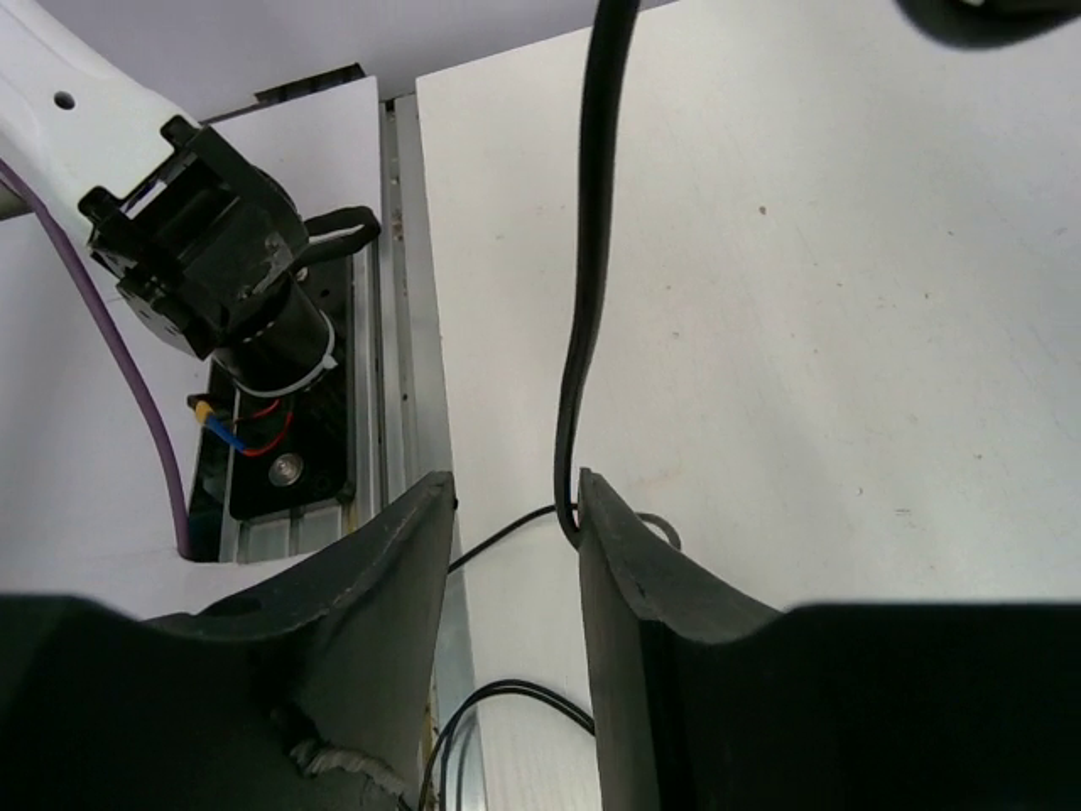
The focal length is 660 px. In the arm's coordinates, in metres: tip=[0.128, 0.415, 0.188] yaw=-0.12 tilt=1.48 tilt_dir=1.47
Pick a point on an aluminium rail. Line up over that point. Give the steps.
Aluminium rail: at (404, 304)
Going straight down, the gripper lands at: (600, 667)
Offset right in the picture ≈ -0.120 m
Offset up in the picture ≈ 0.231 m
Picture right, in the arm's axes = (cos(yaw), sin(yaw)) = (cos(-0.12), sin(-0.12)) = (0.993, -0.120)
Picture up, in the arm's axes = (-sin(yaw), cos(yaw)) = (0.120, 0.993)
Move = offset right · picture right + offset up · picture up = -0.120 · (0.993, -0.120) + 0.231 · (0.120, 0.993) = (-0.091, 0.244) m
New position = tip + move = (0.128, 0.415) + (-0.091, 0.244) = (0.037, 0.659) m
Distance to move = √((-0.091)² + 0.244²) = 0.260 m
Lined up before moving (within 0.02 m)? 0.260 ≥ 0.02, so no
